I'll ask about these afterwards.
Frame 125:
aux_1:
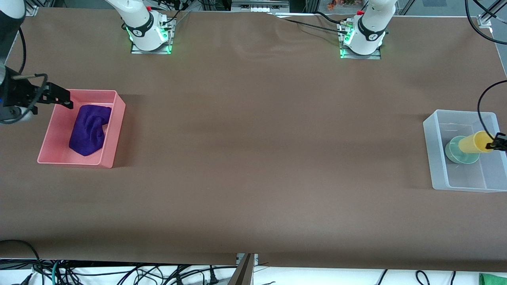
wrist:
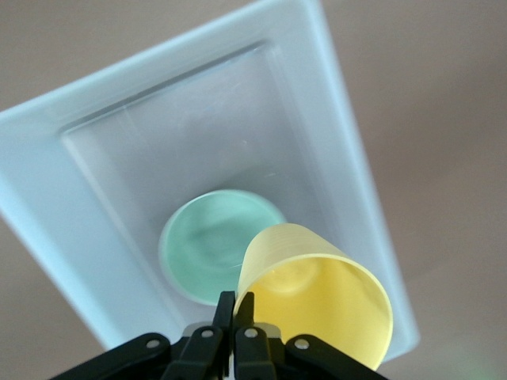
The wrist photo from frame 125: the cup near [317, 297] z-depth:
8 inches
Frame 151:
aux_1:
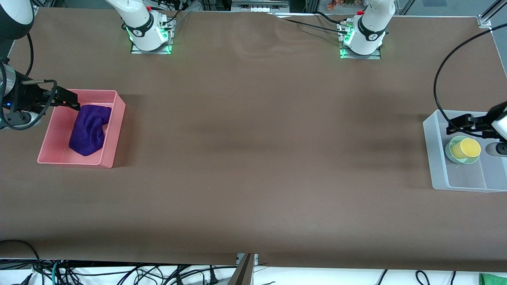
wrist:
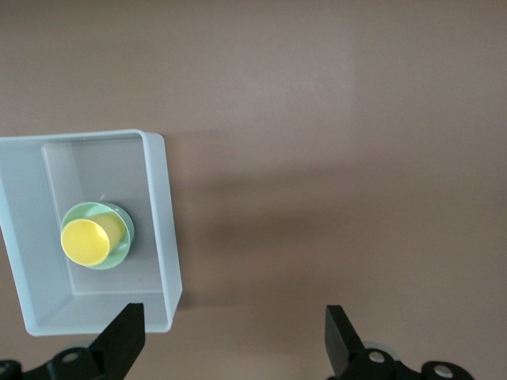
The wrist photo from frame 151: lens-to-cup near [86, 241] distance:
19 inches
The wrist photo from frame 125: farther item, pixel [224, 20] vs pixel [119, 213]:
Pixel [119, 213]
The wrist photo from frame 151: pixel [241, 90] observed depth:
20 inches
